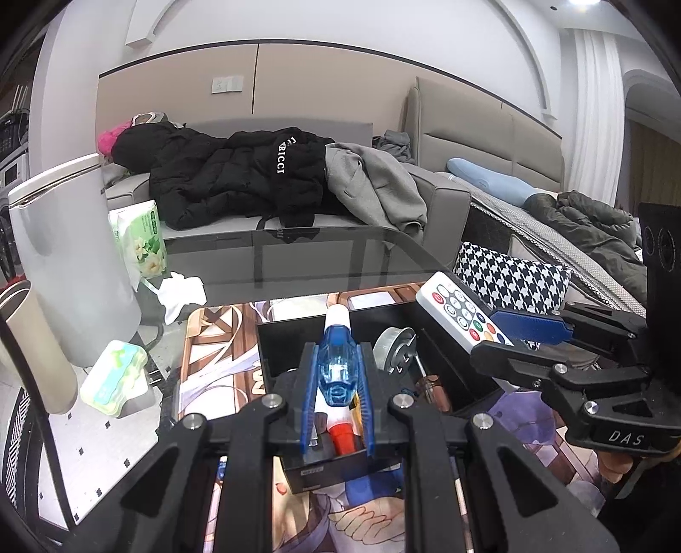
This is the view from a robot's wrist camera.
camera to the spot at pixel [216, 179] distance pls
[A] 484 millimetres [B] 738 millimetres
B
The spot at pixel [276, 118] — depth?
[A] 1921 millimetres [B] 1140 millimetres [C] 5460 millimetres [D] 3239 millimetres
B
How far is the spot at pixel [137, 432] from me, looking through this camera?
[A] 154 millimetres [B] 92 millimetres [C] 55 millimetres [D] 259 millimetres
A
